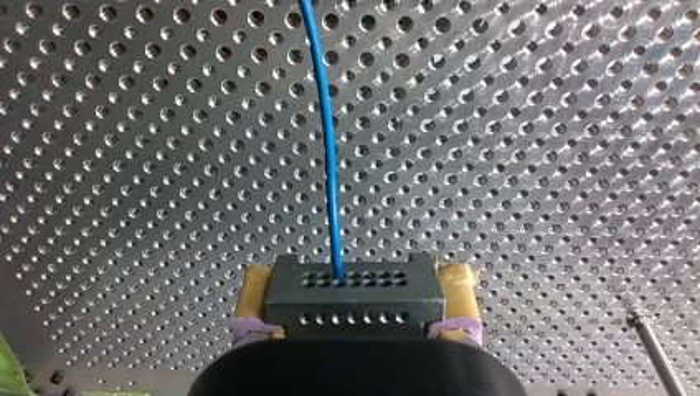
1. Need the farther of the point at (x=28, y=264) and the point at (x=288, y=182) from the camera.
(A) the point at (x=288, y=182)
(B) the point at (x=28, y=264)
(B) the point at (x=28, y=264)
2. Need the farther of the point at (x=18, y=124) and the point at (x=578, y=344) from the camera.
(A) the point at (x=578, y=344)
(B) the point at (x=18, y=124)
(A) the point at (x=578, y=344)
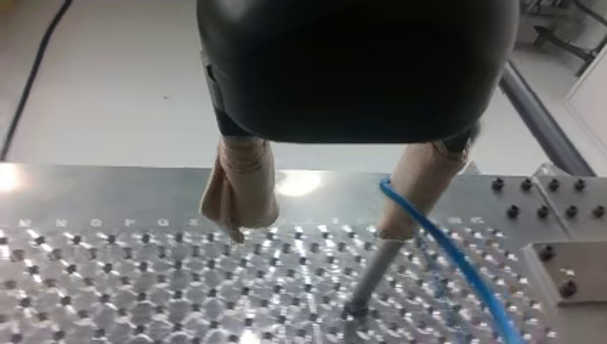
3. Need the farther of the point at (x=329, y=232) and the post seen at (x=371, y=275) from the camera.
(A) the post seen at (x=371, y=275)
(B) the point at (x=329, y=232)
(B) the point at (x=329, y=232)
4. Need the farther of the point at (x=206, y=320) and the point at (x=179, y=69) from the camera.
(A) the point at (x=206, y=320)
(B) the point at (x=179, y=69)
(B) the point at (x=179, y=69)
